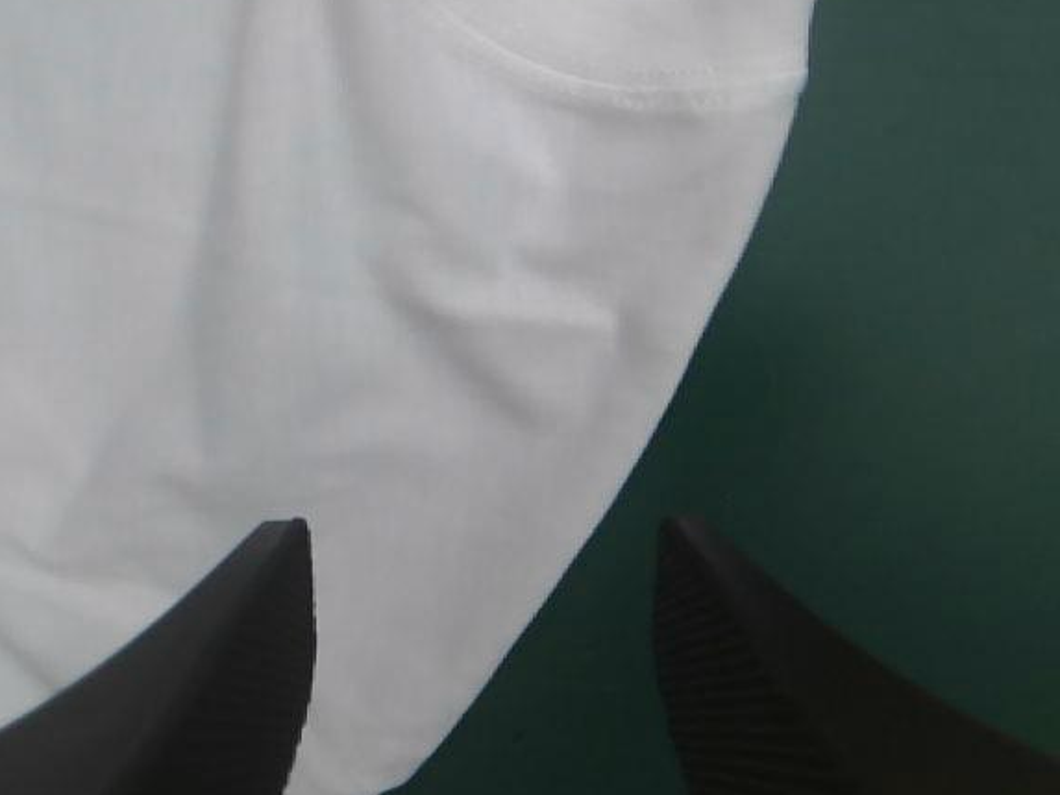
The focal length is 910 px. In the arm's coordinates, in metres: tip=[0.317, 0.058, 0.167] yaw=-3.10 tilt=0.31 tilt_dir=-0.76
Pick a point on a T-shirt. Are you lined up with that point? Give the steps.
T-shirt: pixel (248, 259)
Spot straight below the gripper: (553, 436)
Error right in the picture ≈ -0.073 m
Error up in the picture ≈ 0.037 m
Picture right, in the arm's axes = (cos(yaw), sin(yaw)) = (cos(-3.10), sin(-3.10)) = (-0.999, -0.042)
Picture up, in the arm's axes = (-sin(yaw), cos(yaw)) = (0.042, -0.999)
Move = error right × picture right + error up × picture up = -0.073 × (-0.999, -0.042) + 0.037 × (0.042, -0.999) = (0.074, -0.034) m
Goal = tip + move = (0.317, 0.058) + (0.074, -0.034) = (0.391, 0.024) m
Length of the move = √(0.074² + (-0.034)²) = 0.081 m
Lined up (within 0.02 m)? 0.081 ≥ 0.02, so no
